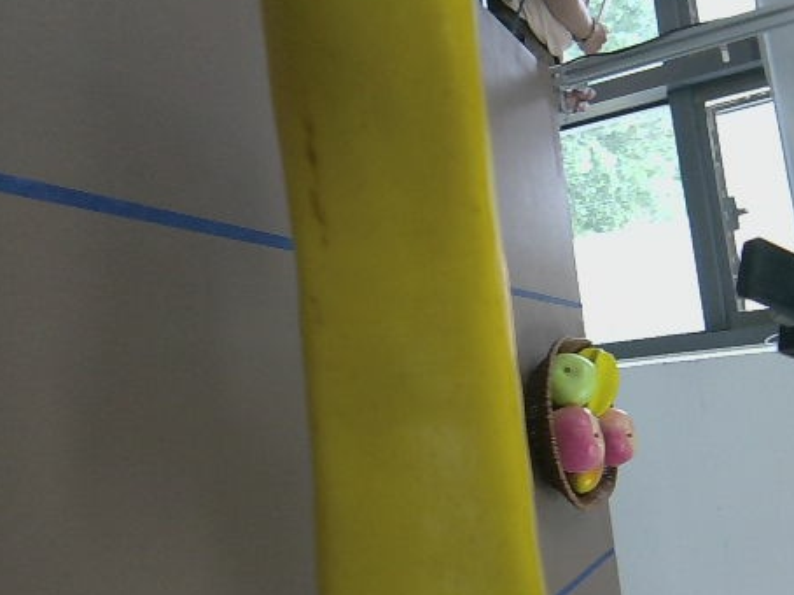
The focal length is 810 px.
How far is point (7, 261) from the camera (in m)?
0.406
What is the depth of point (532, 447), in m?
1.045
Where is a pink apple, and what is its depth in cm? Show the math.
Position in the image: (578, 433)
Opposite edges: (571, 407), (587, 470)
Size in the image = sqrt((587 - 571)**2 + (470 - 407)**2) = 65 px
Physical size ~ 8.0 cm
Depth = focal length * physical size / size in the image = 810 * 8.0 / 65 = 99.7 cm
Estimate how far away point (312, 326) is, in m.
0.138
